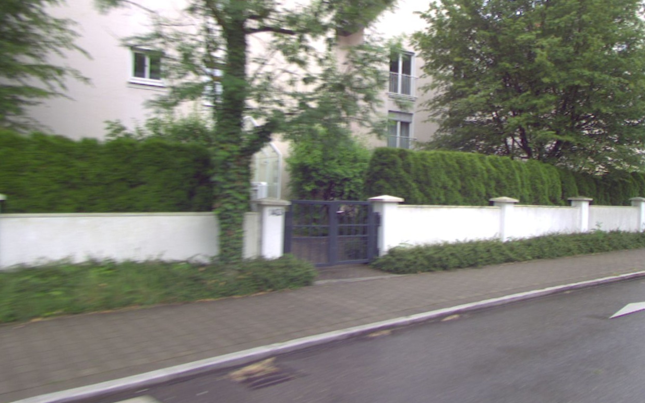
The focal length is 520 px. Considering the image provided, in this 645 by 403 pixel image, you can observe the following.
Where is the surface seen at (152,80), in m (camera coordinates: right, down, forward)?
(-4.65, -3.21, 14.58)

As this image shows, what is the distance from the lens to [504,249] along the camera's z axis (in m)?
11.2

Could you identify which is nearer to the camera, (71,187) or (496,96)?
(71,187)

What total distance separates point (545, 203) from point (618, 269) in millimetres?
3535

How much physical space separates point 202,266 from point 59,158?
2479 mm

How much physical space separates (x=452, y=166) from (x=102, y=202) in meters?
7.53

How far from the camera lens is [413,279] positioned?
870 cm

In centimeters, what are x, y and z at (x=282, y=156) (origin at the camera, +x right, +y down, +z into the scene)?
(-107, -117, 1404)

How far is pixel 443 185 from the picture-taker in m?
11.7

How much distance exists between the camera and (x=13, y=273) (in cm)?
664

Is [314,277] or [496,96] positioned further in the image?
[496,96]

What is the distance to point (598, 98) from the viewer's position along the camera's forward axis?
644 inches

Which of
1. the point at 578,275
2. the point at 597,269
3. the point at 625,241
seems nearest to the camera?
the point at 578,275

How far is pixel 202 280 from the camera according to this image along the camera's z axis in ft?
24.3

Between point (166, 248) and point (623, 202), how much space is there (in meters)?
15.2

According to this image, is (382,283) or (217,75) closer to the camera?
(217,75)

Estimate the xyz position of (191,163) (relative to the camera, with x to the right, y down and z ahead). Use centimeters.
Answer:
(-204, -59, 830)

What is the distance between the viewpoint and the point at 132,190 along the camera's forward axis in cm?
799

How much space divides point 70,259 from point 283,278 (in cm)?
290

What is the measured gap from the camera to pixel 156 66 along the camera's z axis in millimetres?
6382

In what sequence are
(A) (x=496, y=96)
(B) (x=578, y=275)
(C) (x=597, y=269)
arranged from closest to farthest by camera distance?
(B) (x=578, y=275) → (C) (x=597, y=269) → (A) (x=496, y=96)

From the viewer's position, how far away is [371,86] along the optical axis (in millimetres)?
8058

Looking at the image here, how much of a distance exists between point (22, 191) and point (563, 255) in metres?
11.3
